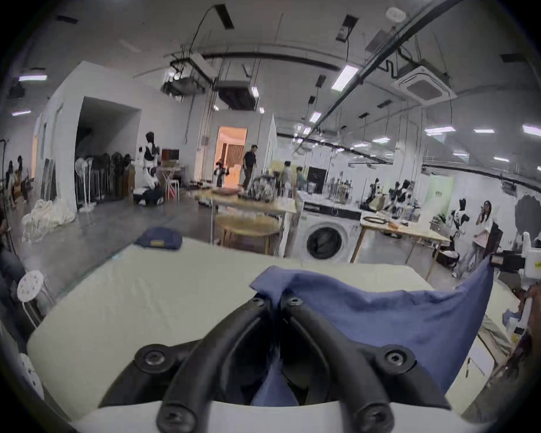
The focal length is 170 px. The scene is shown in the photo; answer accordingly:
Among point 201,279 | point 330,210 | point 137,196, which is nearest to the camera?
point 201,279

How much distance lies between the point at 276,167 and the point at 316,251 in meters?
6.187

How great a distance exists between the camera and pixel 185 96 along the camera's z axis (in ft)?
14.496

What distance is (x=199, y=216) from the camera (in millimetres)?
2930

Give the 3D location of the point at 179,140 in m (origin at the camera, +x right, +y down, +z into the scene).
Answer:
(-3.209, -2.699, 4.930)

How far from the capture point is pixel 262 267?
0.862 metres

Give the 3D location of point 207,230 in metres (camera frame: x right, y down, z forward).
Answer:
(-0.967, 0.220, 2.423)

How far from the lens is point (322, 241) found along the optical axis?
151.7 cm

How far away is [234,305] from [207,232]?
1.956 metres

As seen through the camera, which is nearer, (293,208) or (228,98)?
(293,208)

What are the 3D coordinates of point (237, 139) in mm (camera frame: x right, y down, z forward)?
(-1273, -2944, 5855)

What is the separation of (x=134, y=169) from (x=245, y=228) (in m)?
4.010

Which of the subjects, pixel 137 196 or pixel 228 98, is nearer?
pixel 137 196

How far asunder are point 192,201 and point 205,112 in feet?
11.657

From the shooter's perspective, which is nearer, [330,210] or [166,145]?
[330,210]

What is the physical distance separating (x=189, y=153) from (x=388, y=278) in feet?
20.322

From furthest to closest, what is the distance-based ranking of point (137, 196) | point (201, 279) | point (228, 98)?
point (228, 98) > point (137, 196) > point (201, 279)

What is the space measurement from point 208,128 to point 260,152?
7.263ft

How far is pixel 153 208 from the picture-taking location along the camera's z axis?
2.912 m

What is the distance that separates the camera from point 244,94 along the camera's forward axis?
162.73 inches

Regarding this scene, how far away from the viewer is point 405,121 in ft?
14.243

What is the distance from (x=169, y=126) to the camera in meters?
4.247

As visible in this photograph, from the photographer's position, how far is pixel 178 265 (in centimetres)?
71.5
